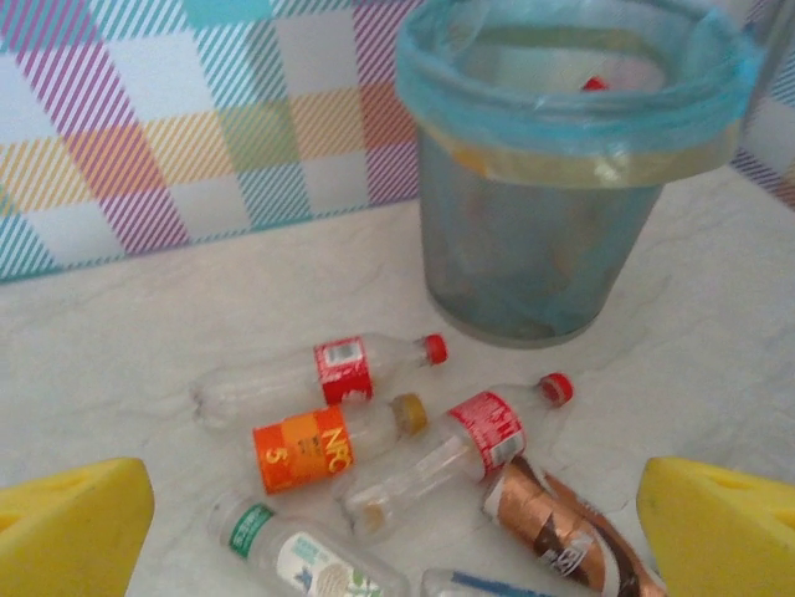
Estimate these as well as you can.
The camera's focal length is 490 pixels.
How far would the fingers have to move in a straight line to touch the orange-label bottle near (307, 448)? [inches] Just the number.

12.7

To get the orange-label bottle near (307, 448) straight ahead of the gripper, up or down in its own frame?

down

